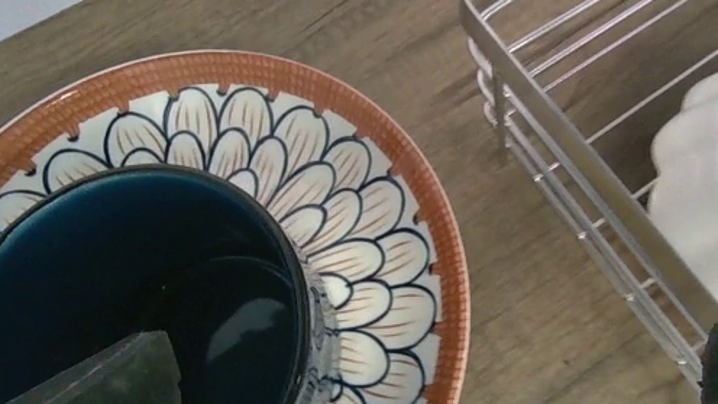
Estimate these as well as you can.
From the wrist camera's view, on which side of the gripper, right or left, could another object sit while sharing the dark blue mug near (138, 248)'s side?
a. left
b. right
a. left
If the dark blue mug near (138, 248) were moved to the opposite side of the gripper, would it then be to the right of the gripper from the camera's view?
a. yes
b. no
a. yes
